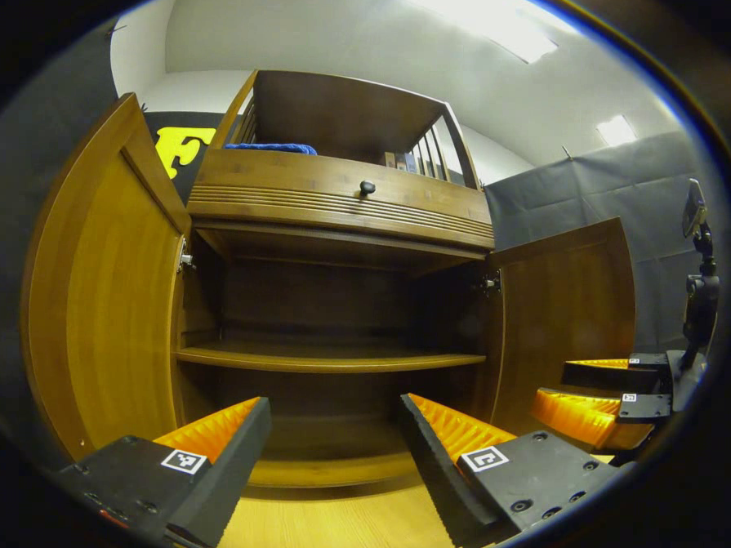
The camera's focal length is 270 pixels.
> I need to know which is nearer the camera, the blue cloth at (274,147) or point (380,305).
The blue cloth at (274,147), by the look of it.
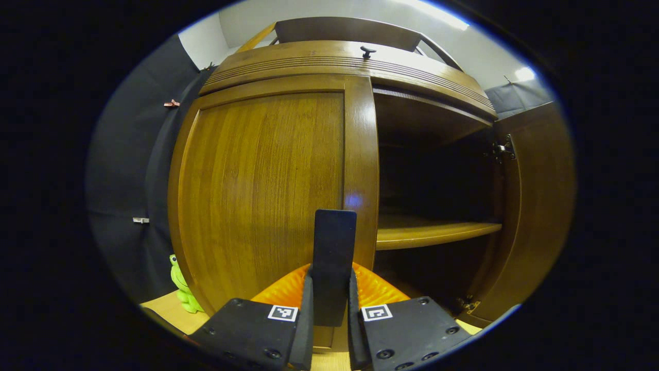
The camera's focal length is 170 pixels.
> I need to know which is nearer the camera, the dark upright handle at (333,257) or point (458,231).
The dark upright handle at (333,257), by the look of it.
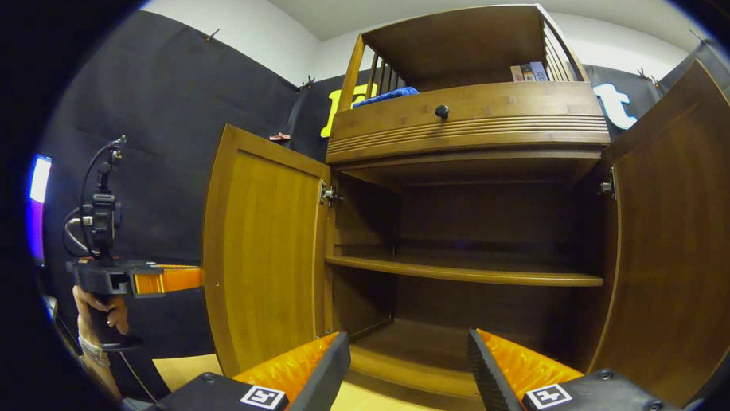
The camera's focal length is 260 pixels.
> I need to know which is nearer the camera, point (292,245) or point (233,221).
Point (233,221), by the look of it.
